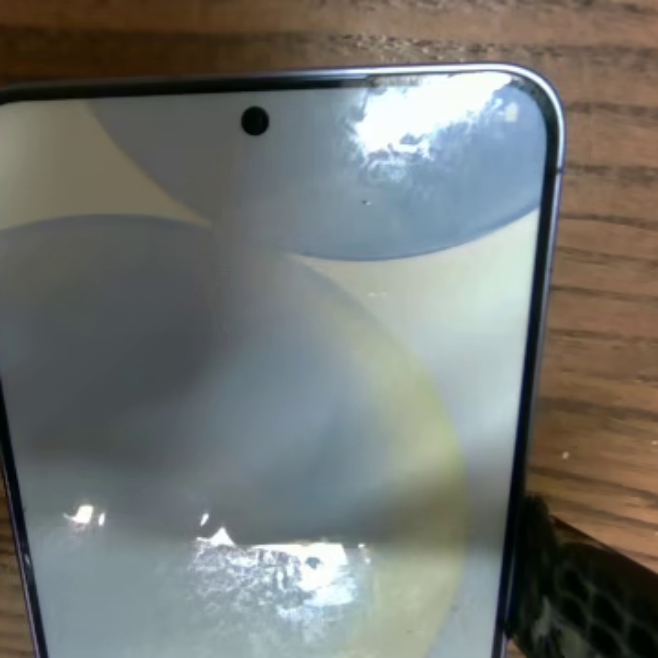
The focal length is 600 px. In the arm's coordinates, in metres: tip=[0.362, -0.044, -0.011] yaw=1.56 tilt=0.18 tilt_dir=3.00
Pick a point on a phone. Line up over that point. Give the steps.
Phone: at (260, 240)
Spot straight below the gripper: (237, 540)
Error right in the picture: about 0.002 m
Error up in the picture: about 0.048 m
Picture right, in the arm's axes = (cos(yaw), sin(yaw)) = (cos(1.56), sin(1.56)) = (0.011, 1.000)
Picture up, in the arm's axes = (-sin(yaw), cos(yaw)) = (-1.000, 0.011)
Move = error right * picture right + error up * picture up = 0.002 * (0.011, 1.000) + 0.048 * (-1.000, 0.011) = (-0.048, 0.003) m
Goal = tip + move = (0.362, -0.044) + (-0.048, 0.003) = (0.314, -0.041) m
Distance to move = sqrt((-0.048)^2 + 0.003^2) = 0.048 m
Lined up to begin with (within 0.02 m)? 0.048 >= 0.02, so no
